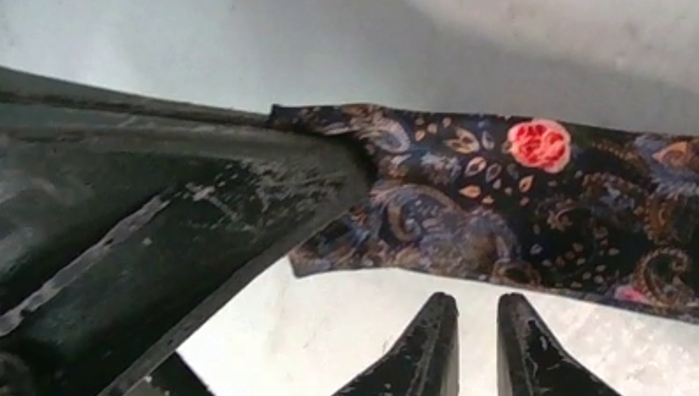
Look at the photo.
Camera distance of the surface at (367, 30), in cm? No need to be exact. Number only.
18

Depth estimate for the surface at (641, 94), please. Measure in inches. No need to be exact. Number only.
5

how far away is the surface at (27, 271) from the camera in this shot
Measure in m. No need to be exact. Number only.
0.14

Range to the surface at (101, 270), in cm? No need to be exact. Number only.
15

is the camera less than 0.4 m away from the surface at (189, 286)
yes

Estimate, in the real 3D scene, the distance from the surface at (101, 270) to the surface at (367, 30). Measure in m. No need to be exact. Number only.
0.08

